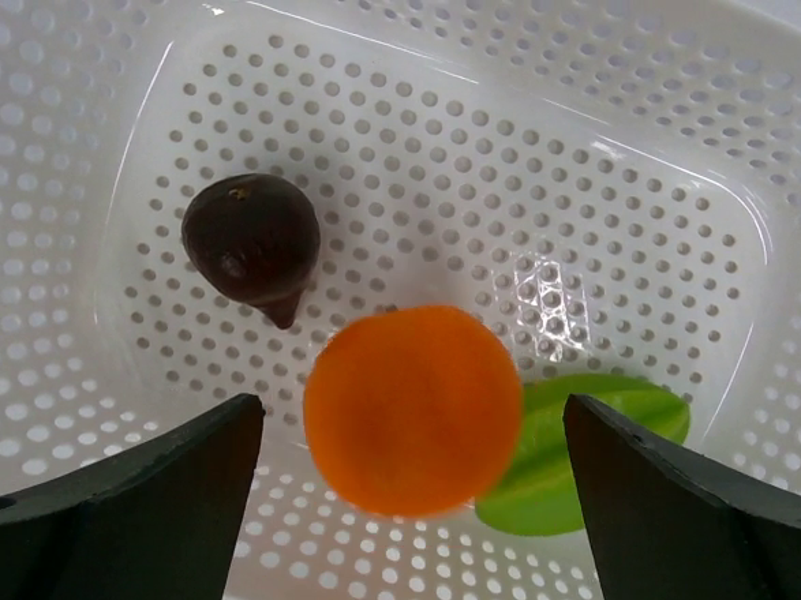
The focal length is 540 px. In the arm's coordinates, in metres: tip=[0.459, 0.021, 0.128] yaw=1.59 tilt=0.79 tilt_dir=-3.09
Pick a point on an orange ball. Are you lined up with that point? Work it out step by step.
Orange ball: at (415, 389)
Spot straight below the gripper: (416, 382)
Offset right in the picture ≈ 0.000 m
Offset up in the picture ≈ -0.002 m
Picture right, in the arm's axes = (cos(yaw), sin(yaw)) = (cos(1.59), sin(1.59)) = (-0.019, 1.000)
Picture up, in the arm's axes = (-sin(yaw), cos(yaw)) = (-1.000, -0.019)
Move = offset right × picture right + offset up × picture up = 0.000 × (-0.019, 1.000) + (-0.002) × (-1.000, -0.019) = (0.002, 0.000) m
Target = tip + move = (0.459, 0.021) + (0.002, 0.000) = (0.461, 0.021) m
Length of the move = √(0.002² + 0.000²) = 0.002 m
Lined up (within 0.02 m)? 0.002 < 0.02, so yes
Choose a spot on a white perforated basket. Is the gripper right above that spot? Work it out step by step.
White perforated basket: at (621, 177)
Spot straight below the gripper: (416, 382)
Offset right in the picture ≈ 0.090 m
Offset up in the picture ≈ 0.082 m
Picture right, in the arm's axes = (cos(yaw), sin(yaw)) = (cos(1.59), sin(1.59)) = (-0.019, 1.000)
Picture up, in the arm's axes = (-sin(yaw), cos(yaw)) = (-1.000, -0.019)
Move = offset right × picture right + offset up × picture up = 0.090 × (-0.019, 1.000) + 0.082 × (-1.000, -0.019) = (-0.084, 0.088) m
Target = tip + move = (0.459, 0.021) + (-0.084, 0.088) = (0.375, 0.109) m
Length of the move = √((-0.084)² + 0.088²) = 0.122 m
Lined up (within 0.02 m)? 0.122 ≥ 0.02, so no
